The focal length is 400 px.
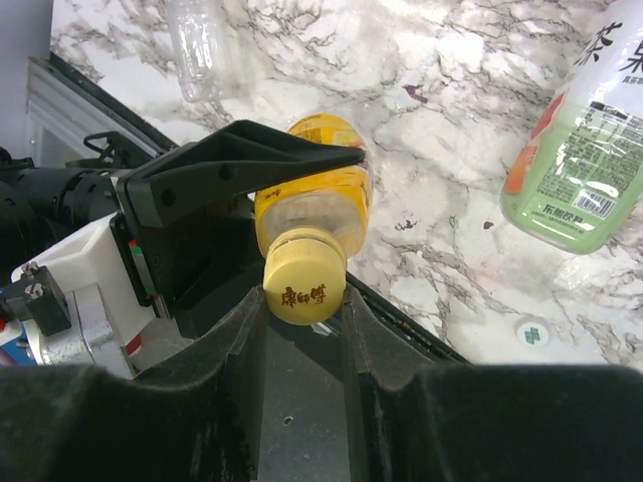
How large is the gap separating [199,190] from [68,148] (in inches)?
23.64

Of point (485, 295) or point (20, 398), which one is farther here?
point (485, 295)

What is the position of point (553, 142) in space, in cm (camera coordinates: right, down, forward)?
(16.3, -7.3, 27.9)

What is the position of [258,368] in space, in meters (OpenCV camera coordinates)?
(-0.019, 0.035, 0.111)

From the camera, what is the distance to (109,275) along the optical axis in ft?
0.57

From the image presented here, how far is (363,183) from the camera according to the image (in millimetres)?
208

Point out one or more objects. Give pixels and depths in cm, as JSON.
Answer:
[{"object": "yellow cap", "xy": [304, 291], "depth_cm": 13.8}]

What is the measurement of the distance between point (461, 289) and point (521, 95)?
0.20 m

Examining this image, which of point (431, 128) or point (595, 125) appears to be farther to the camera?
point (431, 128)

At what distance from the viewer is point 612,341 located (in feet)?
1.22

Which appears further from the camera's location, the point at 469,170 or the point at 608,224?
the point at 469,170

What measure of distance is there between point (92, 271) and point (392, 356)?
0.14 m

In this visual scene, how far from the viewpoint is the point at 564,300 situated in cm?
37.8

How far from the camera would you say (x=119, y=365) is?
0.480 ft

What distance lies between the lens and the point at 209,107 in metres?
0.49

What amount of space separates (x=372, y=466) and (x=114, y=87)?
632 mm

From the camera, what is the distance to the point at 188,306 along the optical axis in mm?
195

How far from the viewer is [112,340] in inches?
5.62
